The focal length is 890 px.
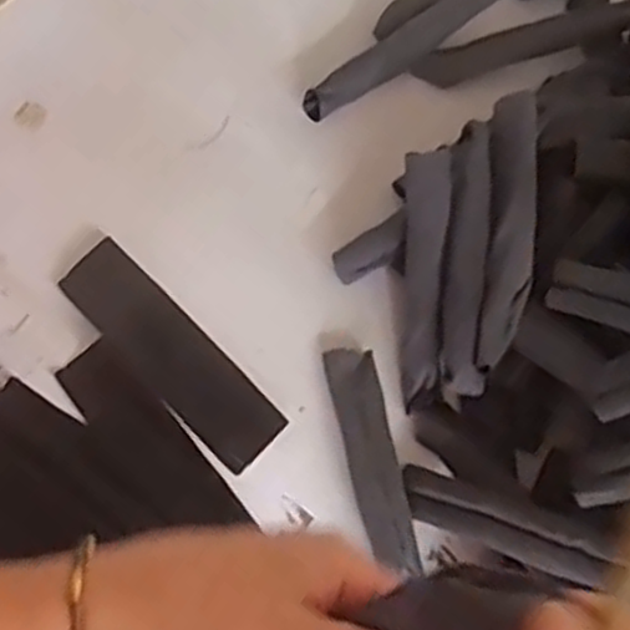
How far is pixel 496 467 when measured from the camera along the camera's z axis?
2.137 feet

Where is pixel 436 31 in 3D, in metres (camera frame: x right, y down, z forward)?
(0.095, -0.220, 0.687)

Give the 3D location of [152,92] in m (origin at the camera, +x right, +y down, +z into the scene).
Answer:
(-0.126, -0.173, 0.678)

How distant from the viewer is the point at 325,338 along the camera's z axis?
2.190ft

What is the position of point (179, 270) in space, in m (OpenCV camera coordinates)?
(-0.100, -0.033, 0.657)

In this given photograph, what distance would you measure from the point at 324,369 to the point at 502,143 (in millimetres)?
203

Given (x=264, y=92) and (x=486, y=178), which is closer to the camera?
(x=486, y=178)

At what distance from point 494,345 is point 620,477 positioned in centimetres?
10.7

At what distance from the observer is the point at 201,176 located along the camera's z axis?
0.67 m

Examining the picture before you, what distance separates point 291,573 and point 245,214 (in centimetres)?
33.9

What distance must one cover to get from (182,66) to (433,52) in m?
0.20

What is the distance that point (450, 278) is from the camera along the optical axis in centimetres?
62.9

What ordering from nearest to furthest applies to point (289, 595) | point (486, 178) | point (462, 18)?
point (289, 595), point (486, 178), point (462, 18)

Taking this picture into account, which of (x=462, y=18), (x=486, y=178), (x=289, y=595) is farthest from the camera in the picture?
(x=462, y=18)

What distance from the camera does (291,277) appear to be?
2.211 feet

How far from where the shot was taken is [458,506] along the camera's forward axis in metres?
0.62

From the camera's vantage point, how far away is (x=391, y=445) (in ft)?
2.12

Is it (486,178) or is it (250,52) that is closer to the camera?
(486,178)

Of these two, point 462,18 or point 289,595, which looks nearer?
point 289,595

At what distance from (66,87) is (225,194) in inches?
5.97

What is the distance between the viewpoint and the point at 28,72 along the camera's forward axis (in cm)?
66.8

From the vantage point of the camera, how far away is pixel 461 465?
0.65m

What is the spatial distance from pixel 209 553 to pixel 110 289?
30.9 cm
